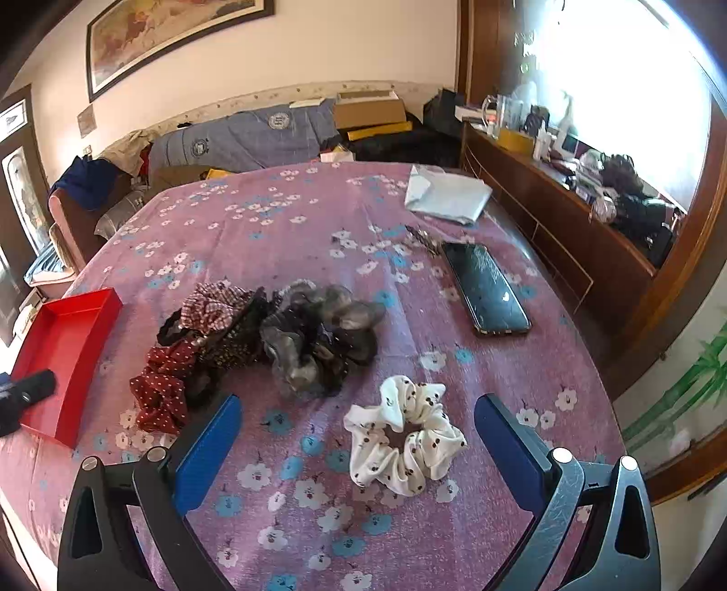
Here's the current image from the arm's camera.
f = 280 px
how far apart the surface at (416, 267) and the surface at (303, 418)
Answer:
9.0 inches
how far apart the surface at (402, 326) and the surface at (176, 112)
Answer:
92.8 inches
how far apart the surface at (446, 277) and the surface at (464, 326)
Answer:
3.1 inches
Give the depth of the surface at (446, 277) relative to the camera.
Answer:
13.2 inches
